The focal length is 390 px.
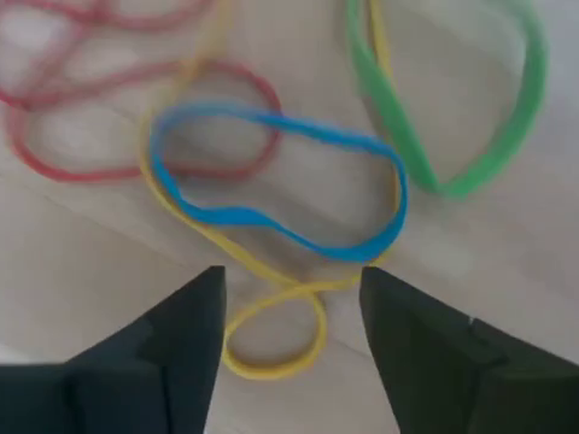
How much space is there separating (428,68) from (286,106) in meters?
0.040

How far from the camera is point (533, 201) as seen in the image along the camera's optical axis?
12.4cm

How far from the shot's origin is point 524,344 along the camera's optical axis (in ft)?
0.215

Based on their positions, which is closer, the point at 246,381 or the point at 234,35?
the point at 234,35

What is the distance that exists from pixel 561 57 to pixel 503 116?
2.1cm

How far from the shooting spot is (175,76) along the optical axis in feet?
0.327

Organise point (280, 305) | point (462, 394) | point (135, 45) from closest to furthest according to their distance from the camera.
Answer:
point (462, 394) < point (135, 45) < point (280, 305)

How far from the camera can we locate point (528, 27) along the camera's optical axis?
0.363ft

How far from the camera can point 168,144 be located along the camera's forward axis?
103mm

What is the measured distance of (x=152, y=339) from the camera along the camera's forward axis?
6.0cm

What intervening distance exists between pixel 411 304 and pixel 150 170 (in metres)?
0.073

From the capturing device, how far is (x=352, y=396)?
0.429 feet

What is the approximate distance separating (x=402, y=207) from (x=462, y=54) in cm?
4.4

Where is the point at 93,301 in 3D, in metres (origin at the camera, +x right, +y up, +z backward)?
(-0.058, -0.025, -0.111)

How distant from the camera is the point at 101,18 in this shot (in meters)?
0.094

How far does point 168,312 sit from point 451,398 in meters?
0.050

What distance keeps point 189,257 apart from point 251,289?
0.068 feet

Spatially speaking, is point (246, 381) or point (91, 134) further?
point (246, 381)

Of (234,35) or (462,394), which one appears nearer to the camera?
(462,394)

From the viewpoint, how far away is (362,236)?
0.387ft

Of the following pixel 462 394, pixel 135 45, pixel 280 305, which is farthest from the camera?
pixel 280 305

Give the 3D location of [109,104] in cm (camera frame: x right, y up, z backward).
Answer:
(-4.8, 3.0, -9.9)

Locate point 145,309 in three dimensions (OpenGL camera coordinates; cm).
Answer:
(-4.3, -2.8, -11.4)
